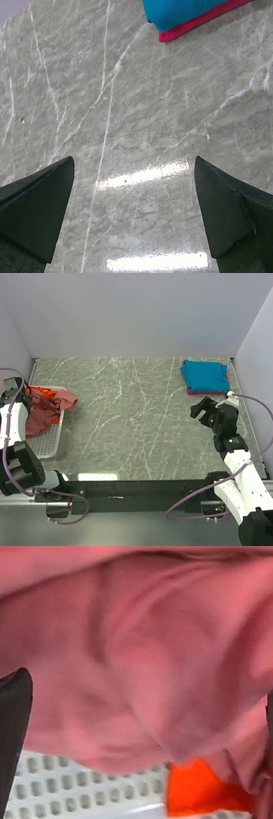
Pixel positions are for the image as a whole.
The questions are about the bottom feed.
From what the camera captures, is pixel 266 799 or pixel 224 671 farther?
pixel 266 799

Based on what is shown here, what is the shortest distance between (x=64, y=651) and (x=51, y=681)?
1.4 cm

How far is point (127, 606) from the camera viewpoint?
5.56 inches

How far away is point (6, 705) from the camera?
0.432 feet

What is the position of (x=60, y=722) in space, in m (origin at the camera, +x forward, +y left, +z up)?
(0.168, 0.028, -0.014)

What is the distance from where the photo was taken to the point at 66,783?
289 millimetres

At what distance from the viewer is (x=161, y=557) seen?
0.141 metres

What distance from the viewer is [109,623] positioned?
14.3 centimetres

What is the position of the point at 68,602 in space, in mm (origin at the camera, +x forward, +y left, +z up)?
(144, 22, 26)

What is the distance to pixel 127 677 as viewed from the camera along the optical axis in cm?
14.8

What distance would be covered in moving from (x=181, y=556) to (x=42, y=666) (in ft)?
0.196

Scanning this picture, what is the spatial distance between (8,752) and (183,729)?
0.058 m

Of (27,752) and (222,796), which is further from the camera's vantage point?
(222,796)

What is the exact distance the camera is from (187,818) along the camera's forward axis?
0.307 m

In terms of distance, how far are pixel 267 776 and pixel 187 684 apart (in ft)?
0.467

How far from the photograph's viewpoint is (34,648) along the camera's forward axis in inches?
5.93

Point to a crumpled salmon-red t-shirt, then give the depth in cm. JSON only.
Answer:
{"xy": [178, 642], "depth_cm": 14.5}

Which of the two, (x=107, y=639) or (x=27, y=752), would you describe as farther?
(x=27, y=752)
